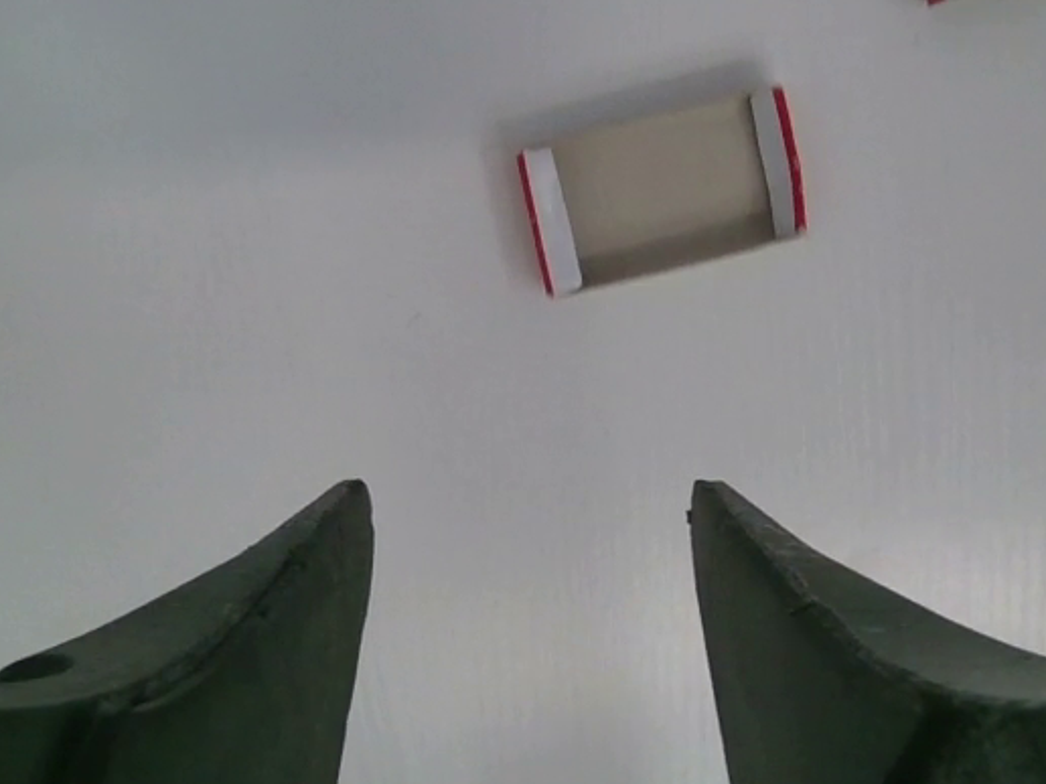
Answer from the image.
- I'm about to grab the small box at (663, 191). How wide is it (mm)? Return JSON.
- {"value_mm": 38}
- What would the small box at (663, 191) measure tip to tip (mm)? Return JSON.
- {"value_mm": 70}
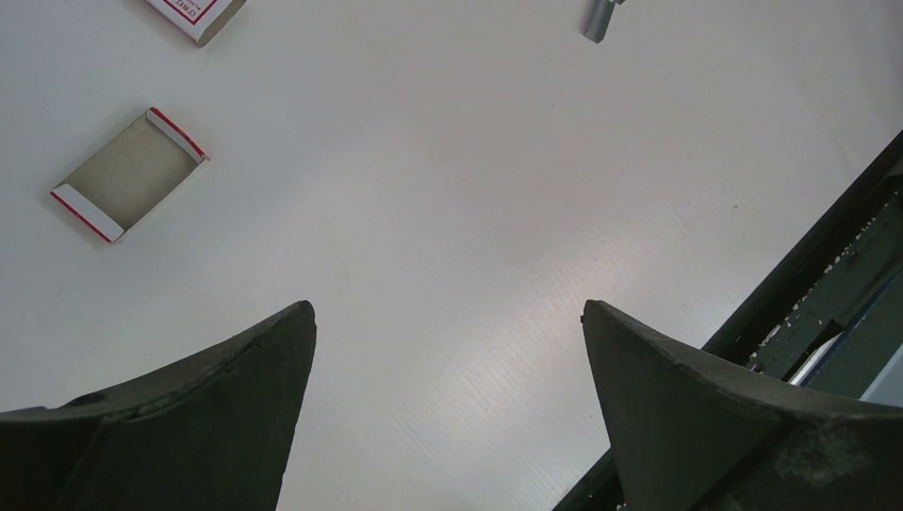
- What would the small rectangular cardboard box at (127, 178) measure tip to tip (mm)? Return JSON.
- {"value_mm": 69}
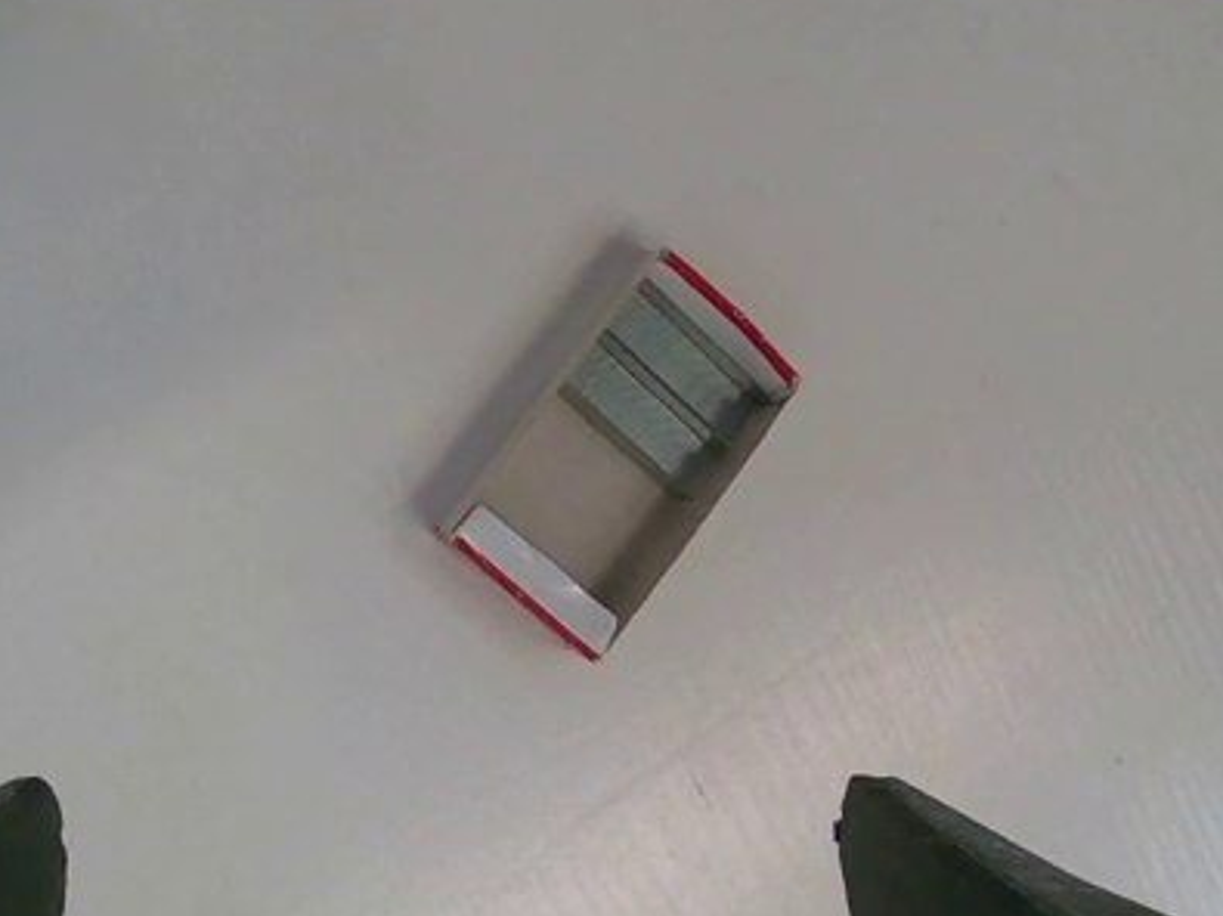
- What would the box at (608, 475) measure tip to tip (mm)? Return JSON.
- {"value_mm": 70}
